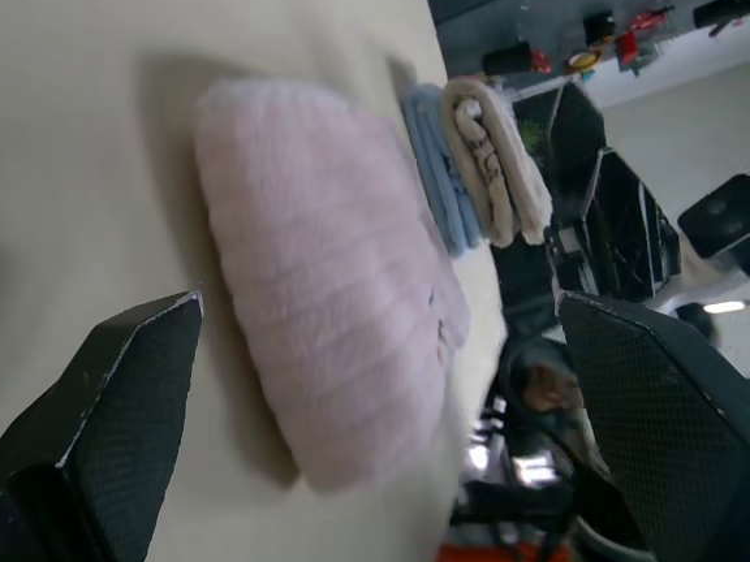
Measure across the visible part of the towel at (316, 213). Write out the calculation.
Actual span ~ 13.0 cm
Endpoints: (267, 79), (407, 463)
Apparent span = sqrt((407 - 267)**2 + (463 - 79)**2) = 409 px
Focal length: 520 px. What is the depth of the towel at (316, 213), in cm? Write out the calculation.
Depth = focal length * actual span / apparent span = 520 * 13.0 / 409 = 16.5 cm
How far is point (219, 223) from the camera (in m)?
0.151
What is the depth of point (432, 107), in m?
0.452
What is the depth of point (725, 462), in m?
0.060
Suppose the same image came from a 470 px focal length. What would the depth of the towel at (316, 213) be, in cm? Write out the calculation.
Depth = focal length * actual span / apparent span = 470 * 13.0 / 409 = 14.9 cm
